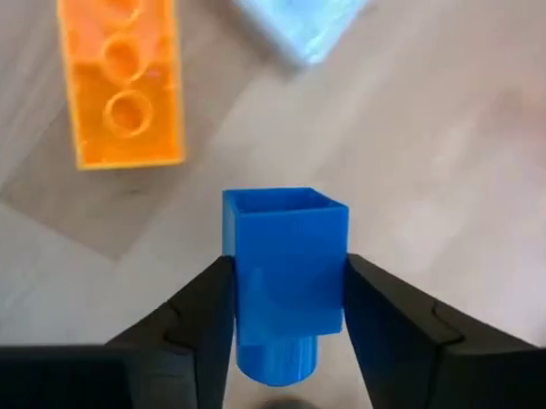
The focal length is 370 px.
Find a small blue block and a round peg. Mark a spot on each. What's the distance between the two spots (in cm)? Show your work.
Small blue block: at (282, 273), depth ≈ 9.2 cm
Round peg: at (276, 358), depth ≈ 9.9 cm
Difference in the image plane ≈ 2.5 cm
Depth difference = 9.9 − 9.2 = 0.7 cm
Straight-line distance = √(difference in the image plane² + depth difference²) = √(2.5² + 0.7²) = 2.6 cm
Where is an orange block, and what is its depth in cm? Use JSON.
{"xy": [122, 84], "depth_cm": 10.6}
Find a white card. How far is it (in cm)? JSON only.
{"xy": [306, 23], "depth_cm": 12.3}
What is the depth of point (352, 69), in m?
0.154
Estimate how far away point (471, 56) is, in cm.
17.4
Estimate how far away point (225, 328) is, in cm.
8.4
